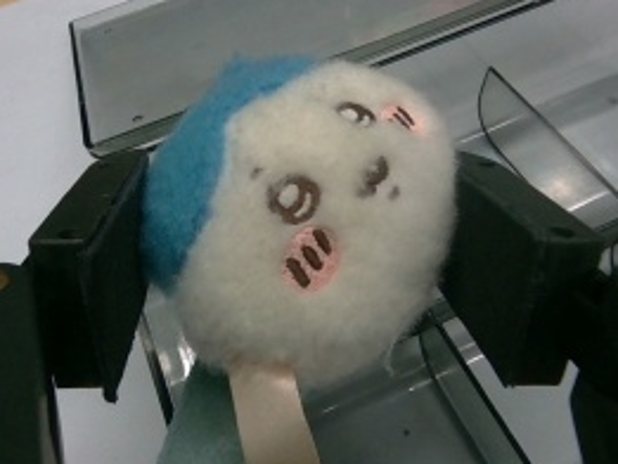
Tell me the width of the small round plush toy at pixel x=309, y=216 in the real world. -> About 2.0 inches across.
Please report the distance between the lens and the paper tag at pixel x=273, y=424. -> It's roughly 3.0 inches from the lens.
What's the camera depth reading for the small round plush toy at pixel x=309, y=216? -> Somewhere near 3.0 inches.
